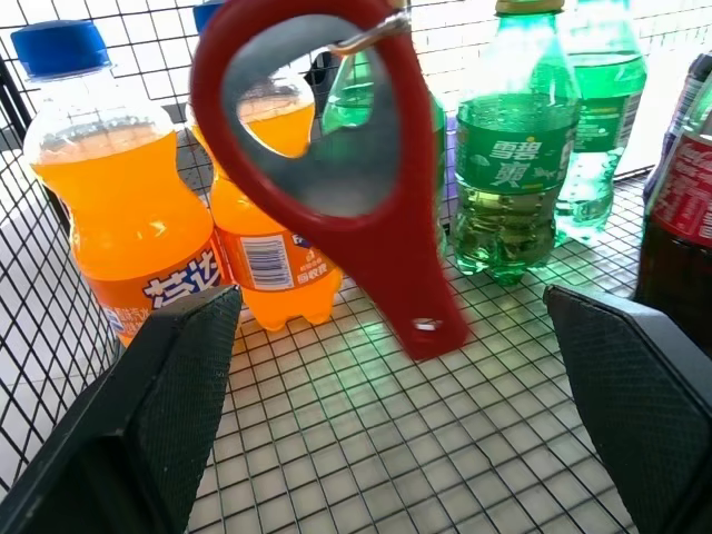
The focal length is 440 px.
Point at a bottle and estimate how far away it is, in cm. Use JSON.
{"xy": [532, 136], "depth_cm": 22.4}
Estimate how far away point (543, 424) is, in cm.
18.4
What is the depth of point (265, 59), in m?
0.080
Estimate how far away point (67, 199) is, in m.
0.180
